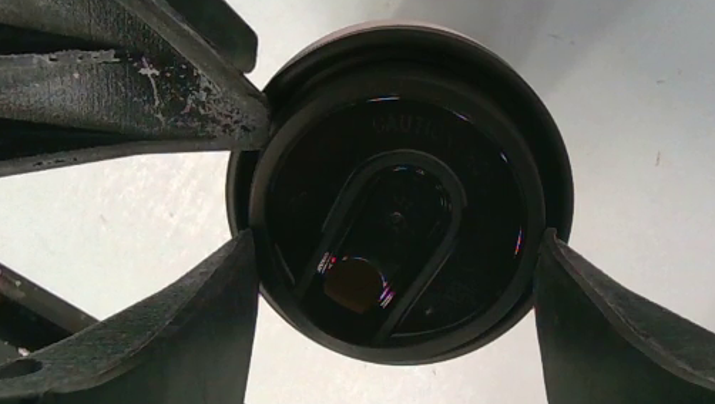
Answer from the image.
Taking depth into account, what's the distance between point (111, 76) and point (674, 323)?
Looks like 117 millimetres.
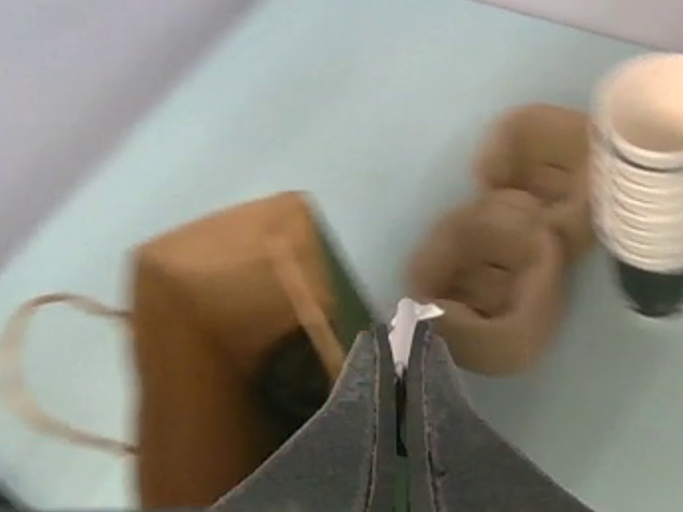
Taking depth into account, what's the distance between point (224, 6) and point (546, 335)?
Looks like 679 millimetres.
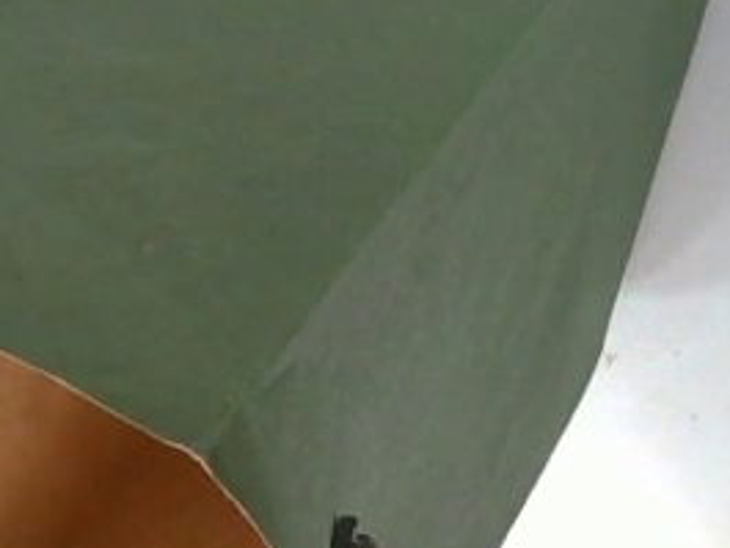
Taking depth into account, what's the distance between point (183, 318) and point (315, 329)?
Looks like 11 millimetres.
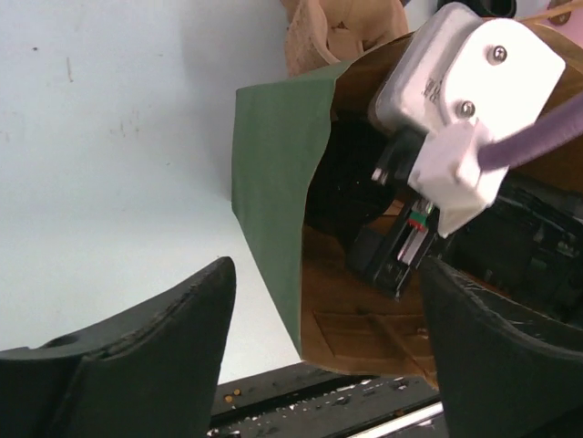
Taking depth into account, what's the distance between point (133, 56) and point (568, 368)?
Looks like 449 millimetres.
